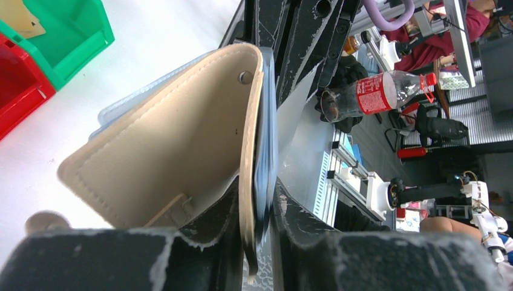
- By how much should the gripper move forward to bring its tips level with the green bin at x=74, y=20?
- ~0.304m.
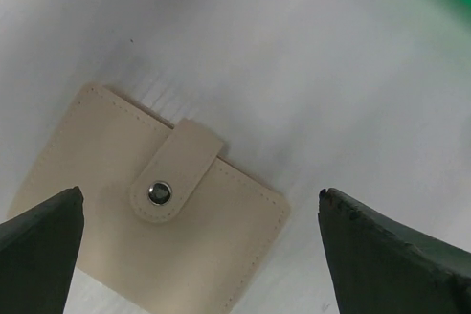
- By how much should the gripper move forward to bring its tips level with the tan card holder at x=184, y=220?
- ~0.013m.
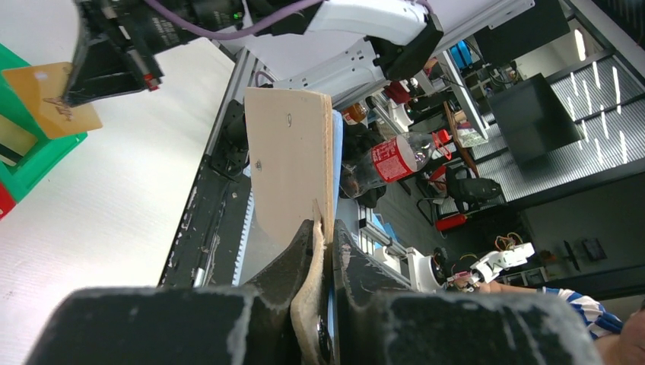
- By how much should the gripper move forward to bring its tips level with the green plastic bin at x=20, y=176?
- ~0.147m.
